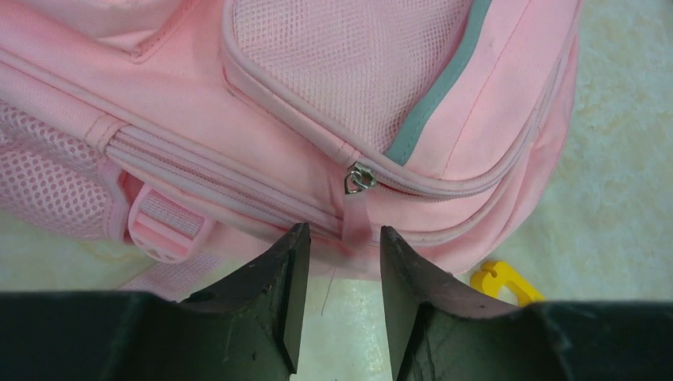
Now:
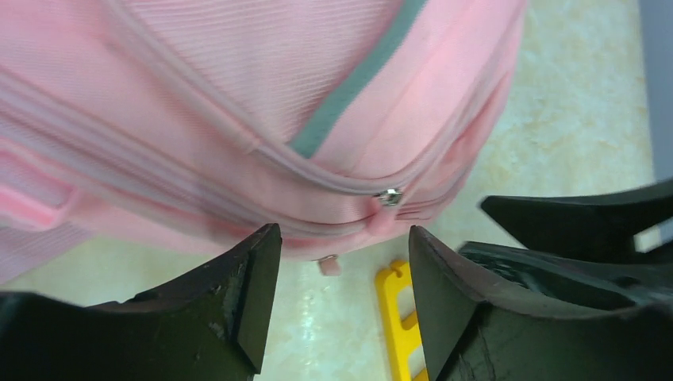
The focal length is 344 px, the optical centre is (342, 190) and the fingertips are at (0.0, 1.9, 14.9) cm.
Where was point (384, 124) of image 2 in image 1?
[465, 127]
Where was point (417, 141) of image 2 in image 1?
[501, 139]
